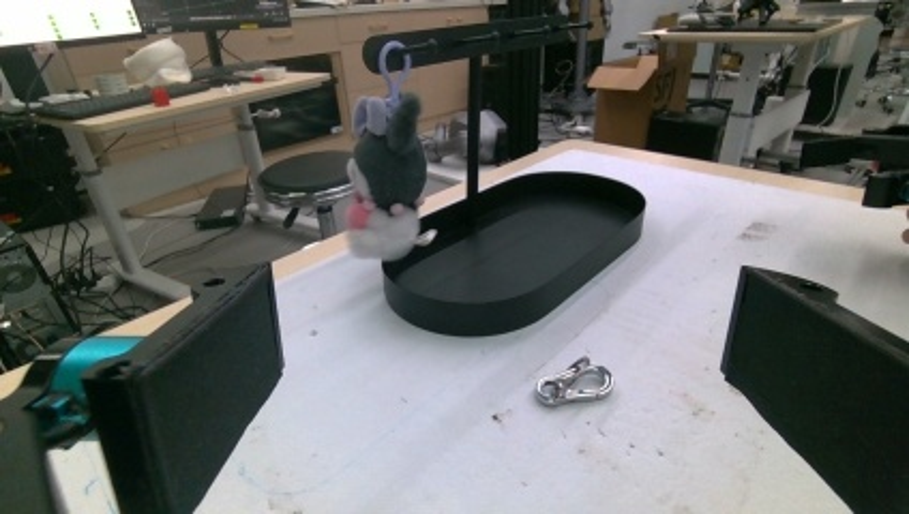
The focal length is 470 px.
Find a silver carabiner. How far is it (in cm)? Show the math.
Location: (575, 382)
Edges: (537, 386), (612, 375)
Span in the image = √((612 - 537)² + (386 - 375)²) = 76 px
True span ≈ 4.6 cm
Distance = focal length · true span / span in the image = 470 · 4.6 / 76 = 28.4 cm
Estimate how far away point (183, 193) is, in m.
2.288
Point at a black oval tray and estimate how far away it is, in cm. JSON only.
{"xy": [515, 251], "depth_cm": 44.0}
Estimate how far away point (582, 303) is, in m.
0.363
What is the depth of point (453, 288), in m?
0.387
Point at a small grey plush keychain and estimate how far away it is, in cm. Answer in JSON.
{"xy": [386, 178], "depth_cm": 34.3}
